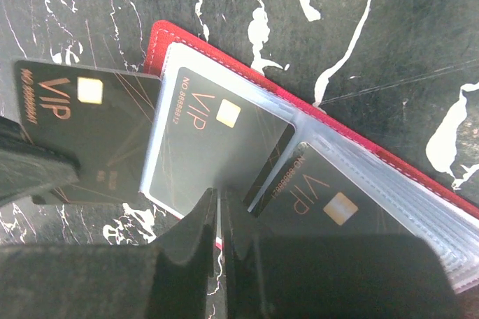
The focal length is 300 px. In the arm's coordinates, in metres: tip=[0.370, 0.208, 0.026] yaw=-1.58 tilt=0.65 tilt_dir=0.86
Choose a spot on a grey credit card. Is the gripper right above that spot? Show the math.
Grey credit card: at (225, 137)
Spot straight below the gripper: (217, 180)
Gap right in the image ≈ 0.012 m
Gap up in the image ≈ 0.032 m
Image right, in the arm's axes = (cos(yaw), sin(yaw)) = (cos(-1.58), sin(-1.58)) = (-0.009, -1.000)
Image up, in the arm's axes = (-sin(yaw), cos(yaw)) = (1.000, -0.009)
Move = gap right * image right + gap up * image up = 0.012 * (-0.009, -1.000) + 0.032 * (1.000, -0.009) = (0.032, -0.012) m
Goal = tip + move = (0.370, 0.208) + (0.032, -0.012) = (0.402, 0.196) m
Length of the move = sqrt(0.032^2 + (-0.012)^2) = 0.034 m
Lined up (within 0.02 m)? 0.034 >= 0.02, so no
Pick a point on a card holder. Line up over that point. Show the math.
Card holder: at (470, 239)
Spot straight below the gripper: (217, 180)
Gap right in the image ≈ 0.100 m
Gap up in the image ≈ 0.018 m, ignoring height (the point only appears below the landing spot because of the viewpoint)
Image right, in the arm's axes = (cos(yaw), sin(yaw)) = (cos(-1.58), sin(-1.58)) = (-0.009, -1.000)
Image up, in the arm's axes = (-sin(yaw), cos(yaw)) = (1.000, -0.009)
Move = gap right * image right + gap up * image up = 0.100 * (-0.009, -1.000) + 0.018 * (1.000, -0.009) = (0.017, -0.100) m
Goal = tip + move = (0.370, 0.208) + (0.017, -0.100) = (0.387, 0.108) m
Length of the move = sqrt(0.017^2 + (-0.100)^2) = 0.101 m
Lined up before moving (within 0.02 m)? 0.101 >= 0.02, so no
